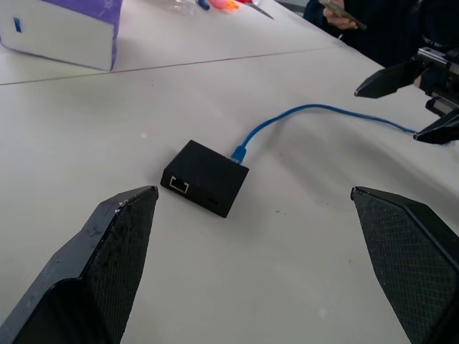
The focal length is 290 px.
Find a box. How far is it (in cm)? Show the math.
Pixel: (205, 178)
Edge pixels: (171, 161), (238, 193)
Apparent size = √((238 − 171)² + (193 − 161)²) = 74 px
Physical size ≈ 5.4 cm
Distance from the camera = focal length × physical size / apparent size = 290 × 5.4 / 74 = 21.2 cm
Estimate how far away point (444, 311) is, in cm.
6.0
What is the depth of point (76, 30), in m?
0.255
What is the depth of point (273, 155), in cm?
28.5
